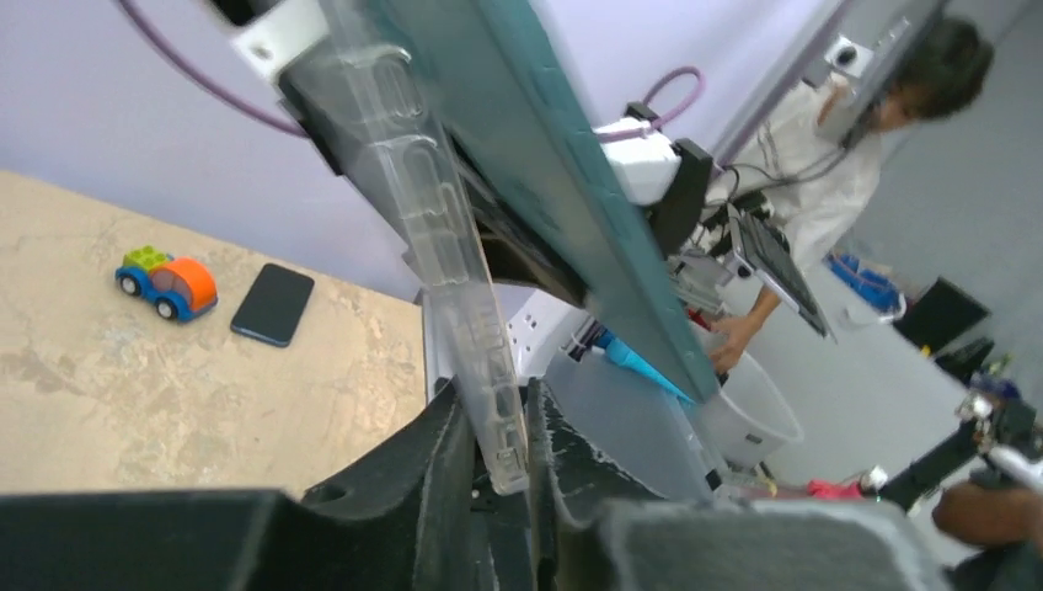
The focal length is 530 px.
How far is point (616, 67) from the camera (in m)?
0.715
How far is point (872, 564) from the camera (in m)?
0.032
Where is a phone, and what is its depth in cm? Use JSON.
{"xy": [269, 313], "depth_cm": 67.1}
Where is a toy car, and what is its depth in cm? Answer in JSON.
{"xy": [164, 280], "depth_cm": 58.1}
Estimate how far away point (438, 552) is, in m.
0.076
